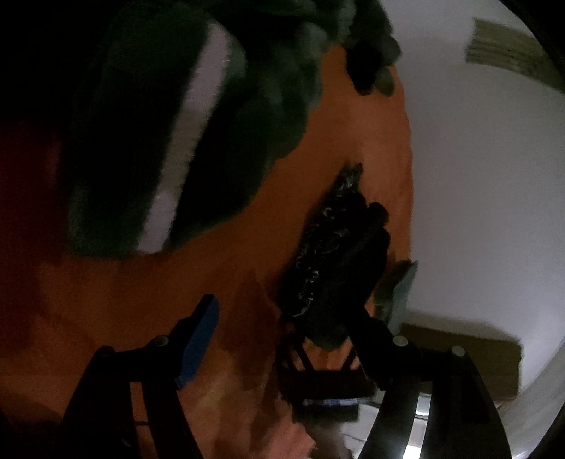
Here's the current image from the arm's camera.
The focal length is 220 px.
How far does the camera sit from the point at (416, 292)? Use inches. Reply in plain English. Measured from the camera, the point at (416, 292) is 51.9 in away.
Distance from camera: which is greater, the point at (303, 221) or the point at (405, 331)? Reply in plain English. Seen from the camera, of the point at (303, 221) and the point at (405, 331) the further one is the point at (405, 331).
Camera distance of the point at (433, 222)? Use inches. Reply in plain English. The point at (433, 222) appears at a camera distance of 41.1 in.
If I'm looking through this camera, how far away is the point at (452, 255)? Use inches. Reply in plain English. Seen from the camera, the point at (452, 255) lies at a depth of 41.1 in.
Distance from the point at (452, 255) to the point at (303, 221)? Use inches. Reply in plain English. The actual distance between the point at (303, 221) and the point at (452, 255) is close to 51.3 in.
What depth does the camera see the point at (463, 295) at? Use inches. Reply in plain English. From the viewpoint of this photo, the point at (463, 295) is 42.8 in away.
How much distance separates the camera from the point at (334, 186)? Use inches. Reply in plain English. The point at (334, 186) appears at a camera distance of 12.3 in.
